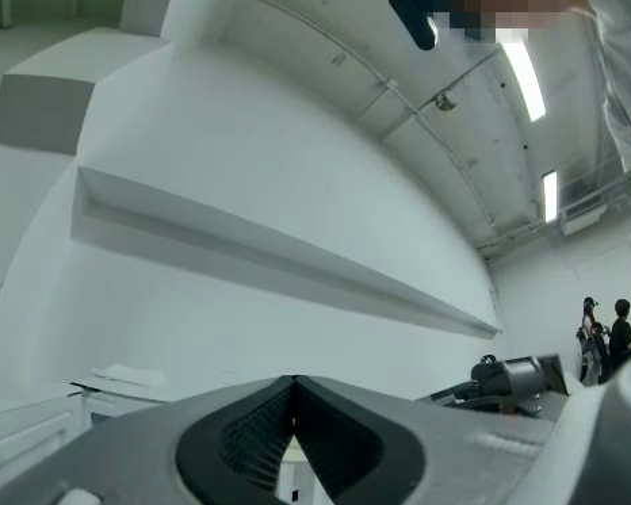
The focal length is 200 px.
Kindly provide the distance between the surface at column 359, row 317 and the surface at column 436, row 167. Give it in centimetres. Leave out the unit. 219.3
Tell me if the surface at column 359, row 317 is beyond 200 centimetres from the camera. No.
Depth reading at the surface at column 194, row 240? Give it in centimetres. Leave out the unit. 62.8
how far apart the surface at column 194, row 240 and the surface at column 197, row 248
Give it in centimetres. Leave out the unit. 3.2
From the camera, how far is the surface at column 197, row 248? Give it in centimetres. Leave out the unit. 62.3
the depth at the surface at column 306, row 129? Give it in centimetres. Leave out the unit. 111.6
Which is farther away in this picture, the surface at column 397, row 312 or the surface at column 436, row 167? surface at column 436, row 167
600 centimetres: is the surface at column 471, row 243 farther than that from the camera? No.
